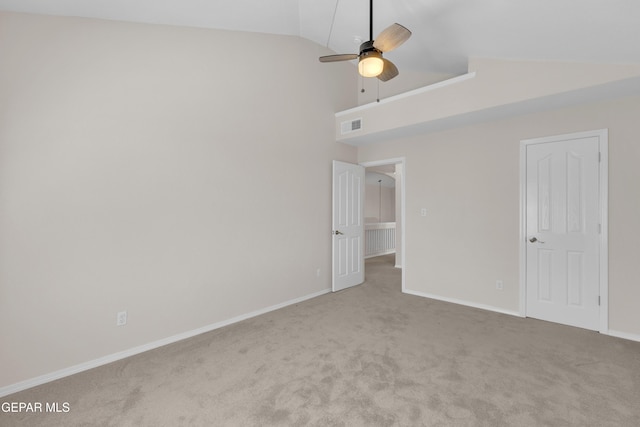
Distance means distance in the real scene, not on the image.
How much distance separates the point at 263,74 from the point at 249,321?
3089 millimetres

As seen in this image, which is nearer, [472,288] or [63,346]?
[63,346]

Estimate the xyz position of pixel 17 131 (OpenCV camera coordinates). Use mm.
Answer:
(-2228, -604, 2061)

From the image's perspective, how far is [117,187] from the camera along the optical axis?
2.49m

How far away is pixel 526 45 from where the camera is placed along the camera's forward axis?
2.64 metres

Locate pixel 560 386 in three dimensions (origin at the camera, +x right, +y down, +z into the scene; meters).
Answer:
(1.77, 1.28, 2.06)

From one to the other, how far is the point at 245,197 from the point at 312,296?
185 cm

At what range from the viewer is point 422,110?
3637 millimetres

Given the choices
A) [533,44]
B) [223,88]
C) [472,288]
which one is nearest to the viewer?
[533,44]

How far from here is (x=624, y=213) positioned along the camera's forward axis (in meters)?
2.89

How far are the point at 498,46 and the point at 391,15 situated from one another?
1159 mm

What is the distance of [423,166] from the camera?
430 centimetres

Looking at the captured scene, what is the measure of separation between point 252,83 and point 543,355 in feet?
13.7

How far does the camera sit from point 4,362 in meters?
2.03

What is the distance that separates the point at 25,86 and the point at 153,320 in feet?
7.10

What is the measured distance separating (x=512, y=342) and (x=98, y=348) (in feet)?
12.6

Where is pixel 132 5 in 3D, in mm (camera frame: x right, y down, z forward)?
(-1584, -1757, 2363)

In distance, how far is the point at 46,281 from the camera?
218 cm

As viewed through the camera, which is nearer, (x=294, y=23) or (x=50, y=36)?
(x=50, y=36)

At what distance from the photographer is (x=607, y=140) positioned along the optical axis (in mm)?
2969

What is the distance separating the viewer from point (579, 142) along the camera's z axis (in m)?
3.12

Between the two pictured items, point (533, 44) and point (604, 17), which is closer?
point (604, 17)

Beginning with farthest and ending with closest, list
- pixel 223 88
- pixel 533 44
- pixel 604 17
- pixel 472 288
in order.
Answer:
pixel 472 288, pixel 223 88, pixel 533 44, pixel 604 17
